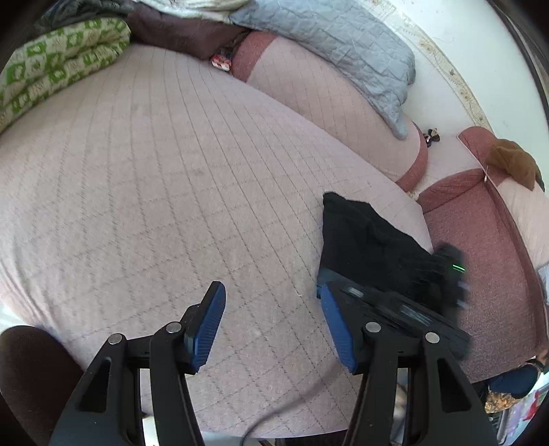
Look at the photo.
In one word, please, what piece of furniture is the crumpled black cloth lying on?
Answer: Bed
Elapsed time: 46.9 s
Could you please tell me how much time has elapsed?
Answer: 46.9 seconds
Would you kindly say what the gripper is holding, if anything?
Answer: The gripper isn't holding anything.
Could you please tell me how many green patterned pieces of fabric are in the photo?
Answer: Just one
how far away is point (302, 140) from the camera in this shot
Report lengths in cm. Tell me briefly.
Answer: That's 44.5 centimeters.
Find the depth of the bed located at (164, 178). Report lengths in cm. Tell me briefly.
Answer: I'd say 22.6 centimeters.
